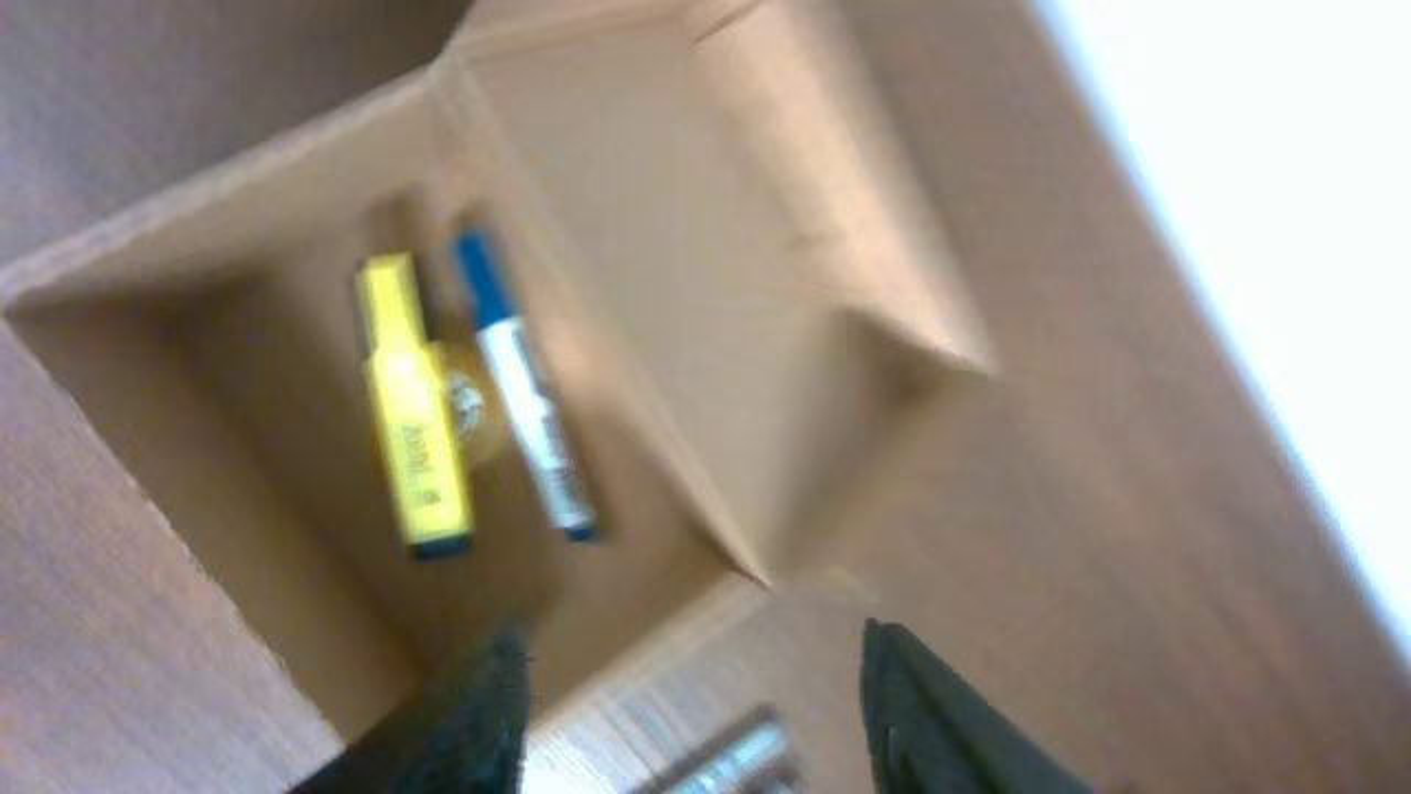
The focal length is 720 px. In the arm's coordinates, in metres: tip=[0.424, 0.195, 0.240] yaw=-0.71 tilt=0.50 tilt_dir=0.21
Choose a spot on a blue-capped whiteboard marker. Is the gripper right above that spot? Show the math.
Blue-capped whiteboard marker: at (532, 411)
Going straight down, the gripper lands at: (534, 453)
Offset right in the image: about -0.001 m
Offset up in the image: about 0.019 m
Image right, in the arm's axes = (cos(yaw), sin(yaw)) = (cos(-0.71), sin(-0.71)) = (0.758, -0.652)
Image up, in the arm's axes = (-sin(yaw), cos(yaw)) = (0.652, 0.758)
Move = offset right * image right + offset up * image up = -0.001 * (0.758, -0.652) + 0.019 * (0.652, 0.758) = (0.012, 0.015) m
Goal = tip + move = (0.424, 0.195) + (0.012, 0.015) = (0.436, 0.210) m
Length of the move = sqrt(0.012^2 + 0.015^2) = 0.019 m
Lined up (within 0.02 m)? 0.019 < 0.02, so yes
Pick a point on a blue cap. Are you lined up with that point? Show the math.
Blue cap: at (472, 245)
Going straight down, the gripper lands at: (534, 453)
Offset right in the image: about -0.026 m
Offset up in the image: about 0.092 m
Image right, in the arm's axes = (cos(yaw), sin(yaw)) = (cos(-0.71), sin(-0.71)) = (0.758, -0.652)
Image up, in the arm's axes = (-sin(yaw), cos(yaw)) = (0.652, 0.758)
Move = offset right * image right + offset up * image up = -0.026 * (0.758, -0.652) + 0.092 * (0.652, 0.758) = (0.040, 0.087) m
Goal = tip + move = (0.424, 0.195) + (0.040, 0.087) = (0.464, 0.282) m
Length of the move = sqrt(0.040^2 + 0.087^2) = 0.096 m
Lined up (within 0.02 m)? 0.096 >= 0.02, so no
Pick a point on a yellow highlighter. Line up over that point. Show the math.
Yellow highlighter: at (419, 448)
Going straight down, the gripper lands at: (534, 453)
Offset right in the image: about -0.046 m
Offset up in the image: about 0.006 m
Image right, in the arm's axes = (cos(yaw), sin(yaw)) = (cos(-0.71), sin(-0.71)) = (0.758, -0.652)
Image up, in the arm's axes = (-sin(yaw), cos(yaw)) = (0.652, 0.758)
Move = offset right * image right + offset up * image up = -0.046 * (0.758, -0.652) + 0.006 * (0.652, 0.758) = (-0.031, 0.035) m
Goal = tip + move = (0.424, 0.195) + (-0.031, 0.035) = (0.393, 0.230) m
Length of the move = sqrt((-0.031)^2 + 0.035^2) = 0.047 m
Lined up before moving (within 0.02 m)? 0.047 >= 0.02, so no
